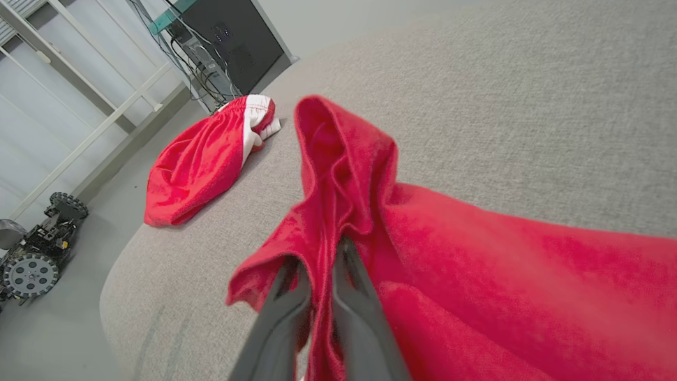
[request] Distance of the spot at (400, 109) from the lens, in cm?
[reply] 26.8 centimeters
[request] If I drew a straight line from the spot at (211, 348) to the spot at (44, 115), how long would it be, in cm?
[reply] 249.9 centimeters
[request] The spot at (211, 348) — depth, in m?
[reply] 0.215 meters
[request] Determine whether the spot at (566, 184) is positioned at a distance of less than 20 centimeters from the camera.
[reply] yes
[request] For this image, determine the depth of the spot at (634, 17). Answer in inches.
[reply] 8.4 inches
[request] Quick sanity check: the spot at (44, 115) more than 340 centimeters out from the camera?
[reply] no
